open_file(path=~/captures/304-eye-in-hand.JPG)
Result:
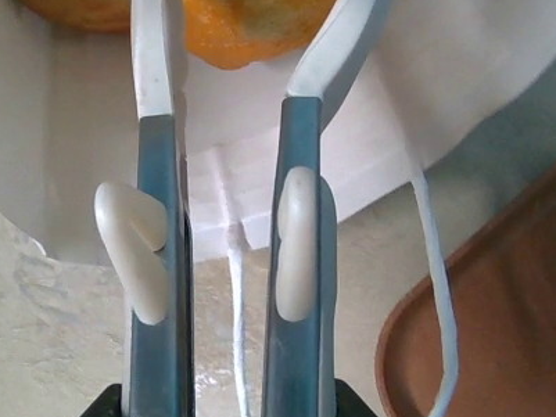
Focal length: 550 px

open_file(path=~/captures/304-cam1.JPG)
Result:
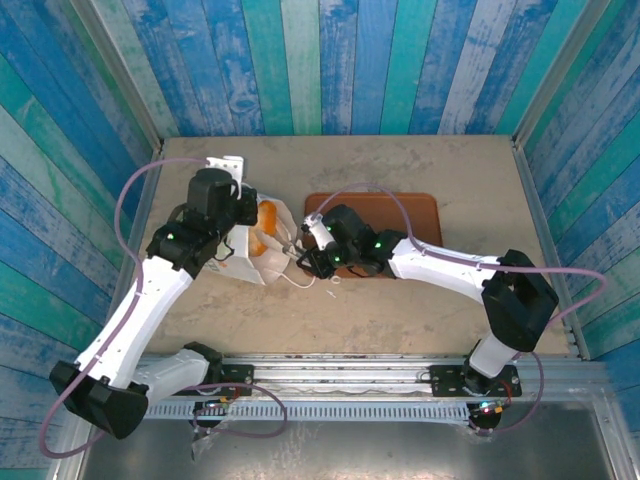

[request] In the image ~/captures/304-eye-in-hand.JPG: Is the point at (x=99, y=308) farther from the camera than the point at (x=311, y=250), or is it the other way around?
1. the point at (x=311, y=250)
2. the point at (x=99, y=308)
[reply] 2. the point at (x=99, y=308)
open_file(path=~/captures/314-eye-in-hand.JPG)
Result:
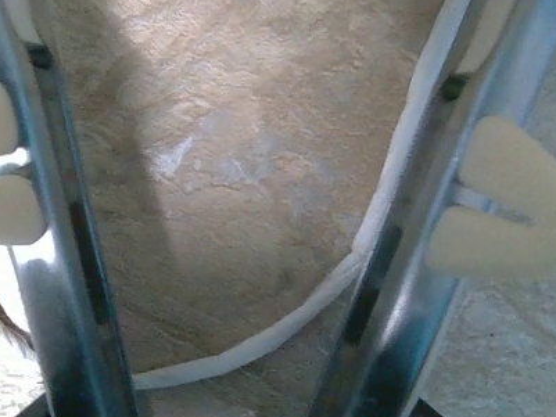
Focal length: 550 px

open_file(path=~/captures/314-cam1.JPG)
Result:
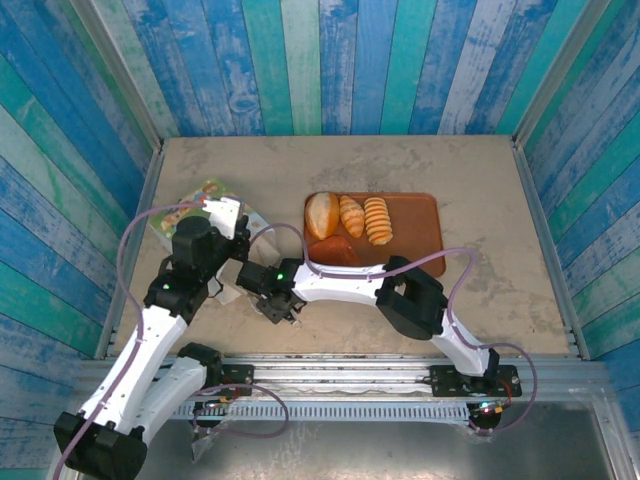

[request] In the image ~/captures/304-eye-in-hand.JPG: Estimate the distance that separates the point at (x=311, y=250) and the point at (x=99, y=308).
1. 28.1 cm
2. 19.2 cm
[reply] 2. 19.2 cm
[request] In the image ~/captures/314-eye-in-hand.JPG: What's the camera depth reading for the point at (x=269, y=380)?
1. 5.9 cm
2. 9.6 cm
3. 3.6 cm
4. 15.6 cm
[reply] 2. 9.6 cm
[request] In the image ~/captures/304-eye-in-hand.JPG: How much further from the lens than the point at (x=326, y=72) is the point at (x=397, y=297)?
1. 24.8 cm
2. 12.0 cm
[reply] 2. 12.0 cm
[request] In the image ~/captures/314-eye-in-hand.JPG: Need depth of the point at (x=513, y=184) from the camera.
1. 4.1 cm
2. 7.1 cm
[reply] 2. 7.1 cm
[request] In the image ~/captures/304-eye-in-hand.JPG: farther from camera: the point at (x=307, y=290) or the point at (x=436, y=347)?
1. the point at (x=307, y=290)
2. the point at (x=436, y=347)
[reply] 2. the point at (x=436, y=347)
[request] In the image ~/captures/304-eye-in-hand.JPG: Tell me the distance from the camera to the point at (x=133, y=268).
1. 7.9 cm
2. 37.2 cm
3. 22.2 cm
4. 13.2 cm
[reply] 1. 7.9 cm
